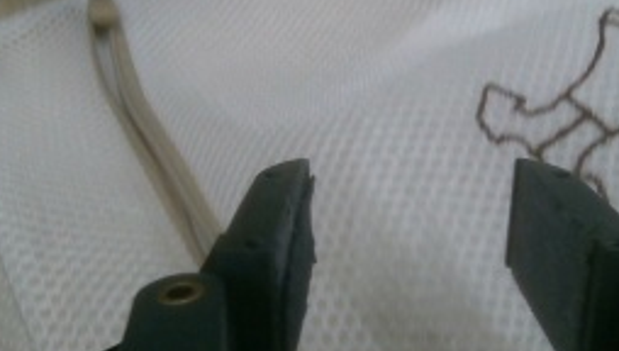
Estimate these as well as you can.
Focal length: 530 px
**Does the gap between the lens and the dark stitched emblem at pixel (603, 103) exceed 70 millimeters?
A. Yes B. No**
A.

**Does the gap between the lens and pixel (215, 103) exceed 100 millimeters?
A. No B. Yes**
B.

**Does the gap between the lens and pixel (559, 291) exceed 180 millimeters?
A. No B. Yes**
A.

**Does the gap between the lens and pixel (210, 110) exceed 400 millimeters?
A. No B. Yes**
A.

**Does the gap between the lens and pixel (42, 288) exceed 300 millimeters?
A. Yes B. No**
B.

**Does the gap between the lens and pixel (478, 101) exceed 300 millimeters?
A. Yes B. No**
B.

